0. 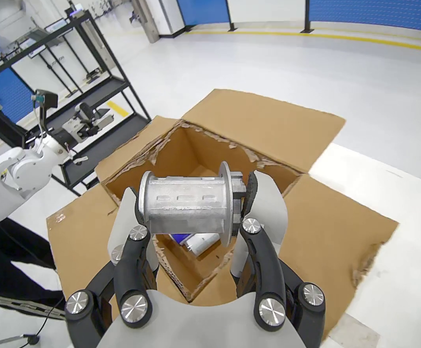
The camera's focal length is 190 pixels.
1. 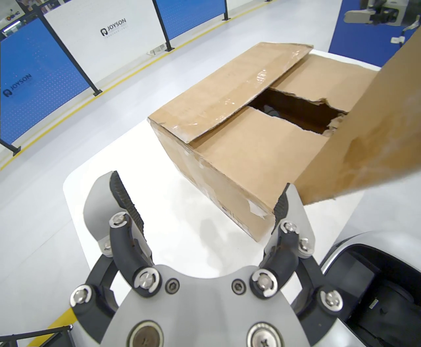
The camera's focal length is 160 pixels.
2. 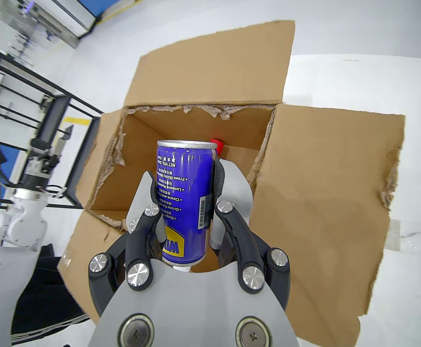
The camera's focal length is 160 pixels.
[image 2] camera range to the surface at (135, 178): 383 millimeters
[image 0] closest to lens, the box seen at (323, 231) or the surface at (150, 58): the box seen at (323, 231)
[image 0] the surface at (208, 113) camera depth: 411 millimeters
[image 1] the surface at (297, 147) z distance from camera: 180 millimeters
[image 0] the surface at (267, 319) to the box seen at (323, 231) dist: 200 millimeters
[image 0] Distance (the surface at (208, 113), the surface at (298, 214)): 278 millimeters
